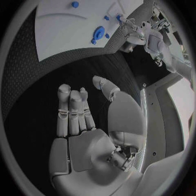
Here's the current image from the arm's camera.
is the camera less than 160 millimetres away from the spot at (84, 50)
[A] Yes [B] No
B
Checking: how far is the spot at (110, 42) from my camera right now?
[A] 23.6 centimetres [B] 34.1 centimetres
B
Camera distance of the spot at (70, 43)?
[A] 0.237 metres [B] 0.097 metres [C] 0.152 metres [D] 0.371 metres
C
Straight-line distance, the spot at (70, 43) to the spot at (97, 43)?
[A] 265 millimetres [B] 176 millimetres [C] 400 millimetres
B
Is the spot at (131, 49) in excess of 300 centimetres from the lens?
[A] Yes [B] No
B
